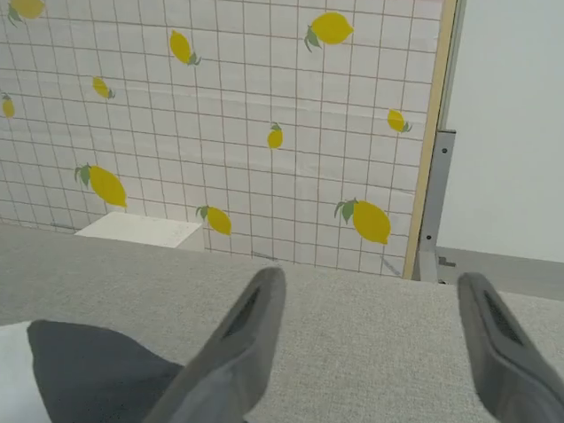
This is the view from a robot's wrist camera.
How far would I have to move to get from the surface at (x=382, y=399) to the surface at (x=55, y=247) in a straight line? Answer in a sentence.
My estimate is 13.8 in.
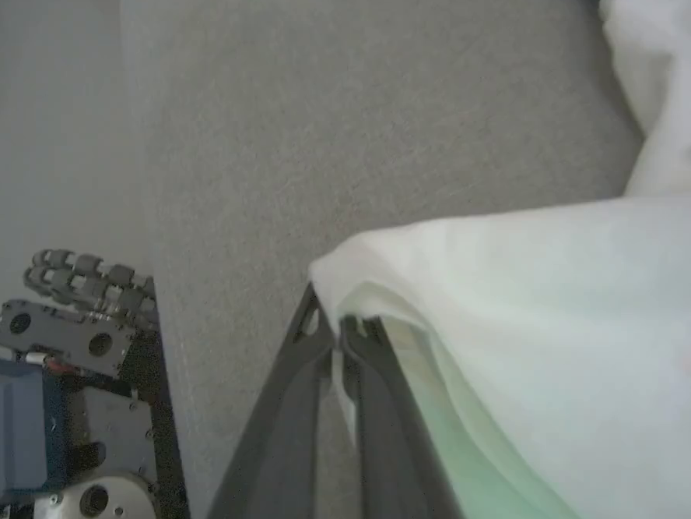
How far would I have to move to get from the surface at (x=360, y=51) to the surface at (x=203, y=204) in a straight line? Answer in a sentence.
My estimate is 4.5 in.
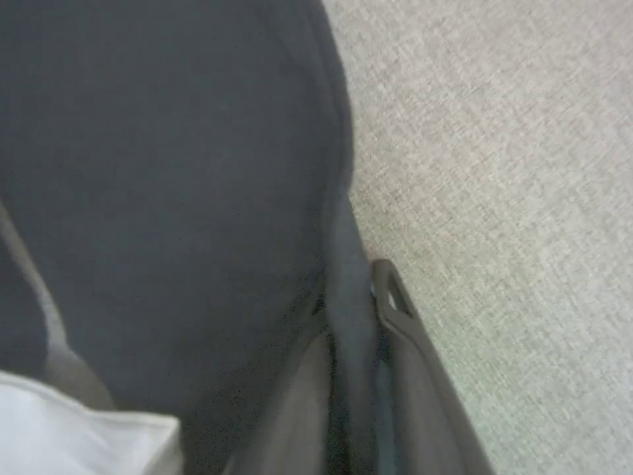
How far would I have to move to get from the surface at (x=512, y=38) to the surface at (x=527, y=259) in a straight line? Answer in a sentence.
My estimate is 3.1 in.
